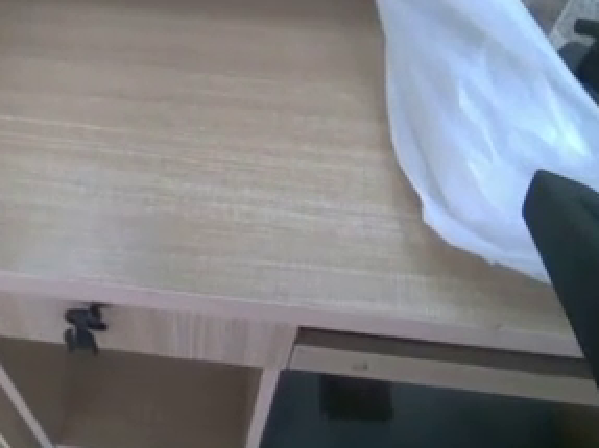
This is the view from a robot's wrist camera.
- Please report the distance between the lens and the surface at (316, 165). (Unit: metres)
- From the lens, the surface at (316, 165) is about 0.507m away.
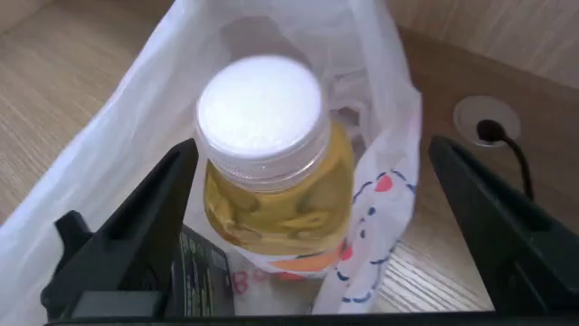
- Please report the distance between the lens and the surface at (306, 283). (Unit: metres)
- From the lens, the surface at (306, 283) is about 0.218m away.
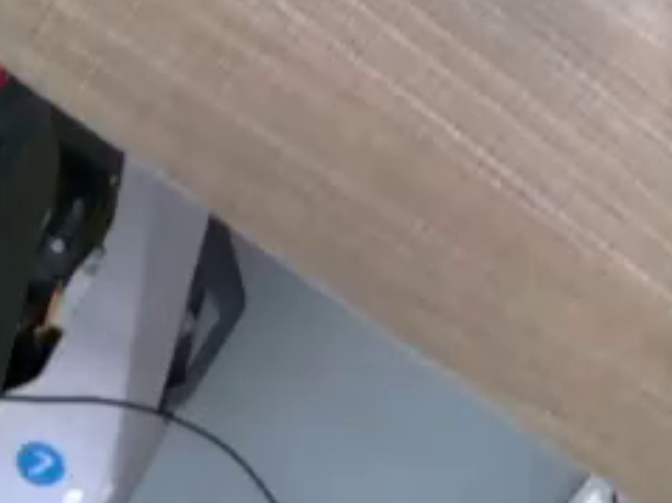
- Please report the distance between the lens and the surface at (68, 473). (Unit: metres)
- From the lens, the surface at (68, 473) is about 0.956m away.
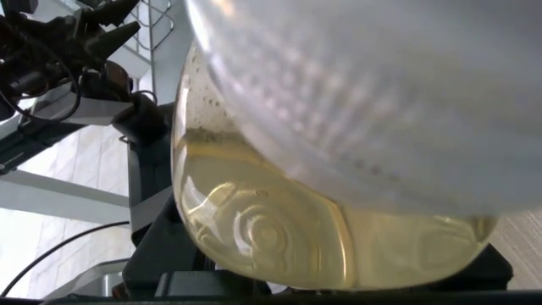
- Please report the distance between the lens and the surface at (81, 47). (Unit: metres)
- From the lens, the surface at (81, 47) is about 0.395m away.
